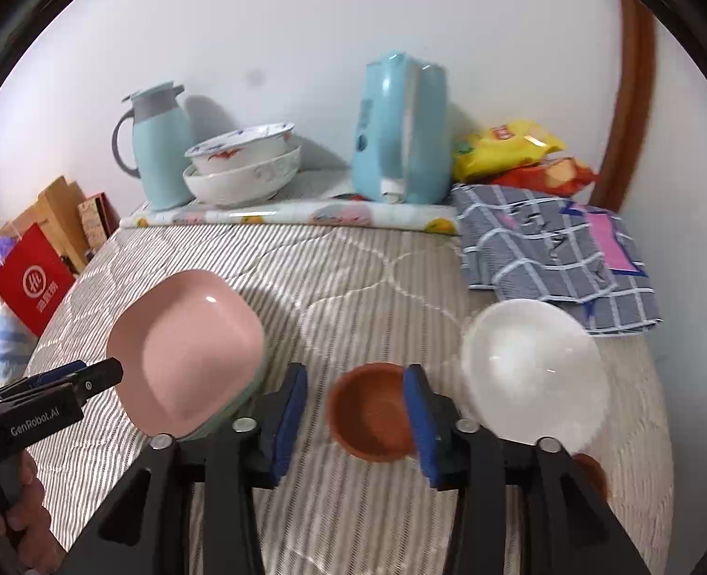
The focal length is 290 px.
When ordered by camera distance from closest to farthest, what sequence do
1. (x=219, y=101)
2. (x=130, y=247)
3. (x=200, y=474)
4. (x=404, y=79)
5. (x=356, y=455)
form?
1. (x=200, y=474)
2. (x=356, y=455)
3. (x=404, y=79)
4. (x=130, y=247)
5. (x=219, y=101)

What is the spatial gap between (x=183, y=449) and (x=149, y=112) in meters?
0.524

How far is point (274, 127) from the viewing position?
43.7 cm

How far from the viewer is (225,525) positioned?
0.039 metres

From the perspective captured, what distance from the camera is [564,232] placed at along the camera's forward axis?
10.37 inches

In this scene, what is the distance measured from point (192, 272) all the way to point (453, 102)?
460mm

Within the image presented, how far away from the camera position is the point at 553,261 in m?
0.252

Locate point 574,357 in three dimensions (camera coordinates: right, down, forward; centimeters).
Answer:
(17.3, 5.3, 16.9)

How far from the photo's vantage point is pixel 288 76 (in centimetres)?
38.5

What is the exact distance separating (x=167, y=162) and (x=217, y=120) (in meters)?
0.135

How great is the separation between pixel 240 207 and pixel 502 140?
1.305 feet

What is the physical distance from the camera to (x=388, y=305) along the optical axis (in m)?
0.271

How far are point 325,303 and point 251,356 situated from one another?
92 millimetres

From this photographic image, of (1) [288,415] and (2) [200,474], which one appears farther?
(1) [288,415]

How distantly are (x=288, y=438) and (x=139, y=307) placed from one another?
0.764 ft

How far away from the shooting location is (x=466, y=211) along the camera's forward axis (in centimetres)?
28.3

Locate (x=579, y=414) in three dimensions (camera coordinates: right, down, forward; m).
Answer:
(0.160, 0.088, 0.139)

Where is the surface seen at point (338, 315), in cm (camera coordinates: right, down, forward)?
(-1.4, 2.6, 26.6)

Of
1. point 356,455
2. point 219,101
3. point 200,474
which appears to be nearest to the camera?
point 200,474

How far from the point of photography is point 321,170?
49.2cm

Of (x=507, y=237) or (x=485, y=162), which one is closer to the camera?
(x=507, y=237)

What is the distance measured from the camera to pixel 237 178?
334mm

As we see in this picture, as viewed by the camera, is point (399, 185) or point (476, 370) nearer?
point (476, 370)
